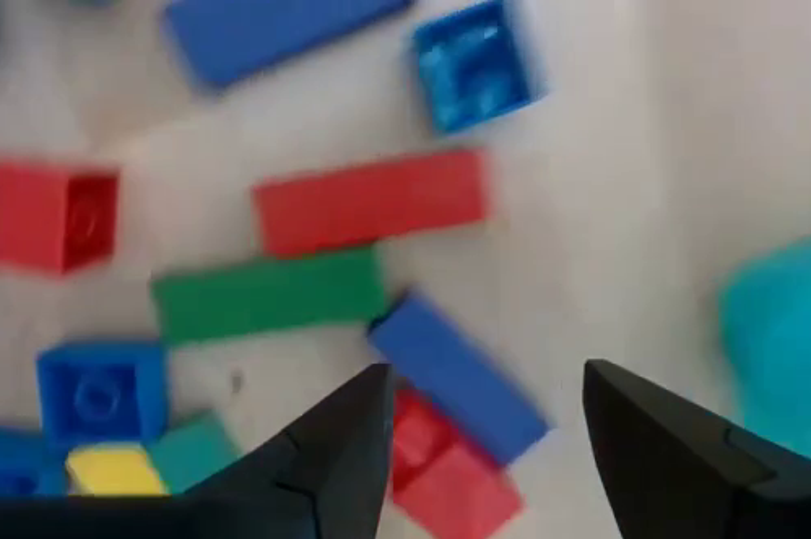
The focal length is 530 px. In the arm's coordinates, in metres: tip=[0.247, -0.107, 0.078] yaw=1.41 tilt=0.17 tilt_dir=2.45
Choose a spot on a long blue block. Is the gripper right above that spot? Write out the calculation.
Long blue block: at (452, 372)
Spot straight below the gripper: (443, 296)
Offset right in the image ≈ 0.002 m
Offset up in the image ≈ -0.026 m
Image right, in the arm's axes = (cos(yaw), sin(yaw)) = (cos(1.41), sin(1.41)) = (0.160, 0.987)
Image up, in the arm's axes = (-sin(yaw), cos(yaw)) = (-0.987, 0.160)
Move = offset right × image right + offset up × image up = 0.002 × (0.160, 0.987) + (-0.026) × (-0.987, 0.160) = (0.026, -0.002) m
New position = tip + move = (0.247, -0.107) + (0.026, -0.002) = (0.273, -0.109) m
Distance to move = √(0.026² + (-0.002)²) = 0.026 m
Lined up (within 0.02 m)? 0.026 ≥ 0.02, so no
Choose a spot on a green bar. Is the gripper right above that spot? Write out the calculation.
Green bar: at (264, 294)
Spot straight below the gripper: (443, 296)
Offset right in the image ≈ -0.061 m
Offset up in the image ≈ 0.004 m
Image right, in the arm's axes = (cos(yaw), sin(yaw)) = (cos(1.41), sin(1.41)) = (0.160, 0.987)
Image up, in the arm's axes = (-sin(yaw), cos(yaw)) = (-0.987, 0.160)
Move = offset right × image right + offset up × image up = -0.061 × (0.160, 0.987) + 0.004 × (-0.987, 0.160) = (-0.014, -0.060) m
New position = tip + move = (0.247, -0.107) + (-0.014, -0.060) = (0.233, -0.167) m
Distance to move = √((-0.014)² + (-0.060)²) = 0.062 m
Lined up (within 0.02 m)? 0.062 ≥ 0.02, so no
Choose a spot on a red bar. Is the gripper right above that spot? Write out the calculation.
Red bar: at (355, 205)
Spot straight below the gripper: (443, 296)
Offset right in the image ≈ -0.031 m
Offset up in the image ≈ 0.034 m
Image right, in the arm's axes = (cos(yaw), sin(yaw)) = (cos(1.41), sin(1.41)) = (0.160, 0.987)
Image up, in the arm's axes = (-sin(yaw), cos(yaw)) = (-0.987, 0.160)
Move = offset right × image right + offset up × image up = -0.031 × (0.160, 0.987) + 0.034 × (-0.987, 0.160) = (-0.039, -0.025) m
New position = tip + move = (0.247, -0.107) + (-0.039, -0.025) = (0.208, -0.132) m
Distance to move = √((-0.039)² + (-0.025)²) = 0.046 m
Lined up (within 0.02 m)? 0.046 ≥ 0.02, so no
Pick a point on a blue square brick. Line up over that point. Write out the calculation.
Blue square brick: at (101, 379)
Spot straight below the gripper: (443, 296)
Offset right in the image ≈ -0.114 m
Offset up in the image ≈ -0.022 m
Image right, in the arm's axes = (cos(yaw), sin(yaw)) = (cos(1.41), sin(1.41)) = (0.160, 0.987)
Image up, in the arm's axes = (-sin(yaw), cos(yaw)) = (-0.987, 0.160)
Move = offset right × image right + offset up × image up = -0.114 × (0.160, 0.987) + (-0.022) × (-0.987, 0.160) = (0.003, -0.116) m
New position = tip + move = (0.247, -0.107) + (0.003, -0.116) = (0.250, -0.223) m
Distance to move = √(0.003² + (-0.116)²) = 0.116 m
Lined up to begin with (within 0.02 m)? 0.116 ≥ 0.02, so no
